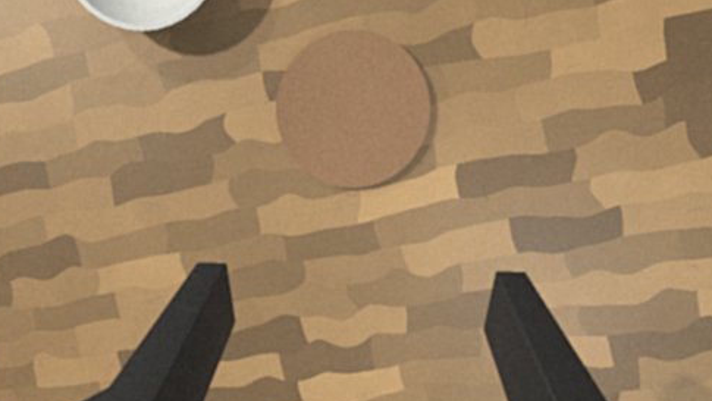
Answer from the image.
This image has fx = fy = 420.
How far is the coaster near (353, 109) beyond where the jaws currently end, along the gripper axis, in m?
Answer: 0.171 m.
How far is point (298, 138) beyond where the jaws currently end, along the gripper axis, in m?
Answer: 0.166 m.
Please give the horizontal and the vertical move that line up the jaws with the coaster. Report lengths in m.
Answer: Left 0.007 m, up 0.007 m.
What left-right shift would put the TCP in line with point (298, 138), in m?
Answer: Left 0.042 m.
